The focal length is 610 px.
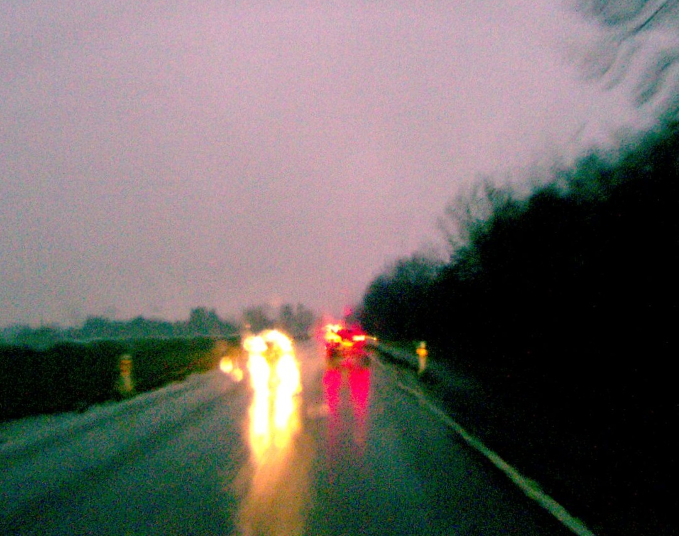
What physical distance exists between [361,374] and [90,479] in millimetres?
18553

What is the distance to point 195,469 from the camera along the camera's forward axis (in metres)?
6.37

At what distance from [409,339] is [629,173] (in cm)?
880

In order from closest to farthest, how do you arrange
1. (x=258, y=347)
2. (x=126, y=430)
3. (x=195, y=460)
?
(x=195, y=460), (x=126, y=430), (x=258, y=347)

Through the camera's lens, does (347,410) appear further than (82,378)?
No

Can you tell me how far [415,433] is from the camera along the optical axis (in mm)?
8580

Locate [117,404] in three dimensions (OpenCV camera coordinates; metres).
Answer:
(-4.93, 3.00, 13.22)

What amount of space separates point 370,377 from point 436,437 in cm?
1626

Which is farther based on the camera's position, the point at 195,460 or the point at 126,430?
the point at 126,430

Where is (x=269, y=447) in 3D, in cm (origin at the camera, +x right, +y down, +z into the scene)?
(-90, 229, 767)

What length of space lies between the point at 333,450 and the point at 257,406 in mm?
5221

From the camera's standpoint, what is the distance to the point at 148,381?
19.6 metres

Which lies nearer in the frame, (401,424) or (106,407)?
(401,424)

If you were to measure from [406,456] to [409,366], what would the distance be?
1312 centimetres

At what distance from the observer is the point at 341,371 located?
2446 cm

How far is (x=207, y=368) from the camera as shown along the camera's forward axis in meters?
27.0

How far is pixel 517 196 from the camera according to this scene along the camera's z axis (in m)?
19.9

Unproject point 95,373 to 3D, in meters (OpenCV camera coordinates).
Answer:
(-14.64, 6.29, 36.03)

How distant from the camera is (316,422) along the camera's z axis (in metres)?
9.47

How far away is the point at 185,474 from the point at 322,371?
18074mm

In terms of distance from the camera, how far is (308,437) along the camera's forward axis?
27.6 feet

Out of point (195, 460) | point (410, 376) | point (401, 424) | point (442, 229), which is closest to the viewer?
point (195, 460)

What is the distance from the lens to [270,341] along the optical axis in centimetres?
3675
